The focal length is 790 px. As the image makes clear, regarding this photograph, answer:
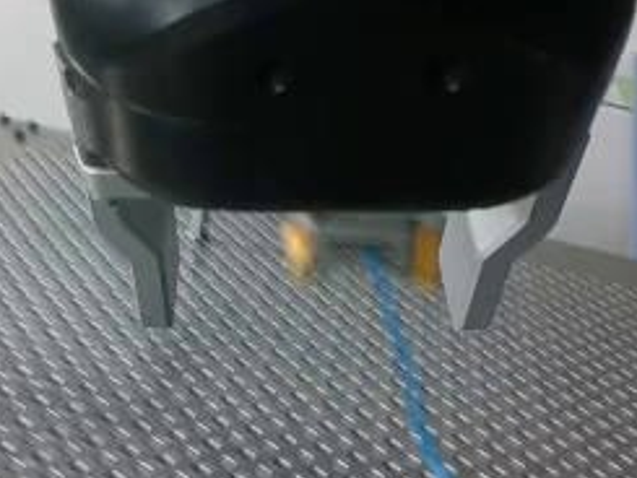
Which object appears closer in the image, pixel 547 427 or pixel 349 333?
pixel 547 427

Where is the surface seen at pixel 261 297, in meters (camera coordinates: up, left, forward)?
(-0.043, 0.042, 0.573)

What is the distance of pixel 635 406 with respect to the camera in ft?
1.79

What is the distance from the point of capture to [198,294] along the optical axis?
22.00 inches

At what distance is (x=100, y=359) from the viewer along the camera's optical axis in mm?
470

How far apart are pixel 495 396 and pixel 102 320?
0.854ft

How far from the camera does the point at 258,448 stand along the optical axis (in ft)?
1.42

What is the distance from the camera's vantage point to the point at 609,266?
734 mm

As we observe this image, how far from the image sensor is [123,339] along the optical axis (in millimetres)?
494

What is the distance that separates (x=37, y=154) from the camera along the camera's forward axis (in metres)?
0.71

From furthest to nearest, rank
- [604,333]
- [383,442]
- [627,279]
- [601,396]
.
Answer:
[627,279] > [604,333] > [601,396] > [383,442]

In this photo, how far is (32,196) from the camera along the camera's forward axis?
2.103ft

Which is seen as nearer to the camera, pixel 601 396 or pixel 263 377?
pixel 263 377

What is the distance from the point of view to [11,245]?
0.57 m

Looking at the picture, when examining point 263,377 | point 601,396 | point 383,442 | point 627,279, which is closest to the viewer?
point 383,442

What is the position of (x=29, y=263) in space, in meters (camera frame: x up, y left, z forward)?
(-0.017, 0.206, 0.550)

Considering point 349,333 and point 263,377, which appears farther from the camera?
point 349,333

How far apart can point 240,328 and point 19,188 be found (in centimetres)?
25.0

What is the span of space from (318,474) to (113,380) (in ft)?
0.44

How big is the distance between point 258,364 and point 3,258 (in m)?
0.20

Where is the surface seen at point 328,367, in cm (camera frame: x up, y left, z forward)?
(-8.4, -0.7, 51.1)

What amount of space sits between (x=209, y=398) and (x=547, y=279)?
34.8 centimetres

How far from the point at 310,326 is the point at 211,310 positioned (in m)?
0.07
